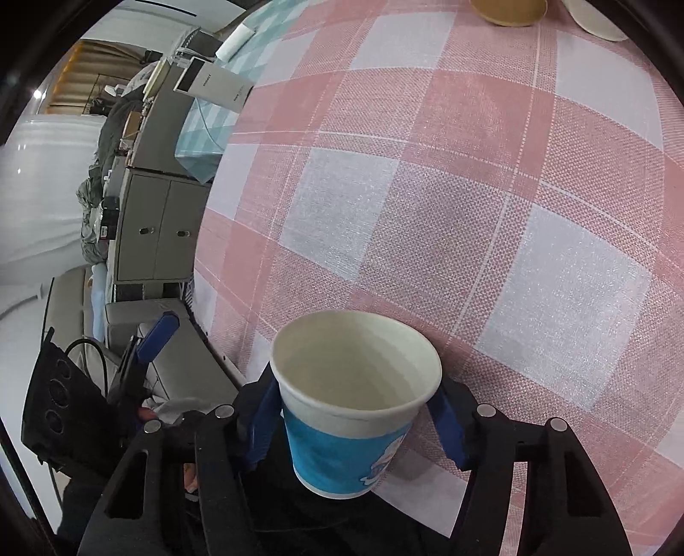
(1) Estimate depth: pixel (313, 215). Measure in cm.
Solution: Pixel (313, 215) sits about 17.2 centimetres away.
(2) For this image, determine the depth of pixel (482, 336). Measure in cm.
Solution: Somewhere near 11.7 centimetres.
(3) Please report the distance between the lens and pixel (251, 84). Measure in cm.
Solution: About 35.9 centimetres.
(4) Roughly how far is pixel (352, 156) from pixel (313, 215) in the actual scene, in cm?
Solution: Best guess: 4.8 centimetres.
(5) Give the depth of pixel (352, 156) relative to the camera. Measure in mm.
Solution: Close to 153 millimetres.
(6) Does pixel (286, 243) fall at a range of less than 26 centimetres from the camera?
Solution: Yes.
